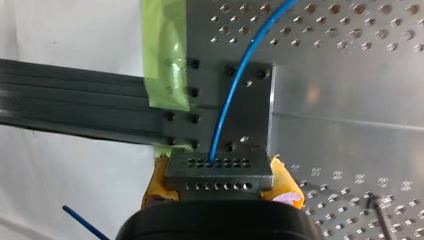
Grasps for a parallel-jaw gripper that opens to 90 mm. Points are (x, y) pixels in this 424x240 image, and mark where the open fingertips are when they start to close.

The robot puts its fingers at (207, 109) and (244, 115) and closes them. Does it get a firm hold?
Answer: Yes

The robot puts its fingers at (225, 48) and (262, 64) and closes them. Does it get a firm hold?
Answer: No

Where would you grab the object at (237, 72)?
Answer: [[221, 80], [246, 90]]

